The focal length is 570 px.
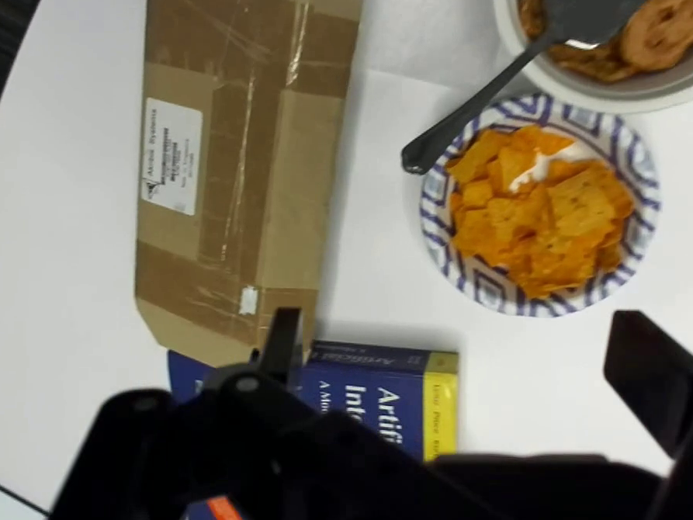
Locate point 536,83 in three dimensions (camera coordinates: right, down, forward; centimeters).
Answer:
(11.9, -11.0, 35.7)

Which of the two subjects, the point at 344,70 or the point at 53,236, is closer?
the point at 344,70

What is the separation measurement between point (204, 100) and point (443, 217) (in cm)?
18.6

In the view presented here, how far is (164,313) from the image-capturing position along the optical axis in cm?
46.4

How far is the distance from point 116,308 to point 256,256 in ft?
0.684

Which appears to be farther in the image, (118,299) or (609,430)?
(118,299)

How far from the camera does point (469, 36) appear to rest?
1.294ft

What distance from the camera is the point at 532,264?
0.405m

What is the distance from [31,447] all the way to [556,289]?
57.5cm

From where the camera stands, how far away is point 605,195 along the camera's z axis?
0.389 meters

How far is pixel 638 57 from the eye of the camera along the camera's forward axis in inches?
14.41

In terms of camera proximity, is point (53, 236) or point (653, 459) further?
point (53, 236)

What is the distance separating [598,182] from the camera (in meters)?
0.389

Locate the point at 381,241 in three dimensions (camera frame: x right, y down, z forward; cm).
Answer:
(2.8, -1.4, 45.3)

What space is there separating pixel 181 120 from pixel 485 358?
294 mm

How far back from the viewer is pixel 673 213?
0.399 meters

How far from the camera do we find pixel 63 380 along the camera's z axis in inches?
22.97
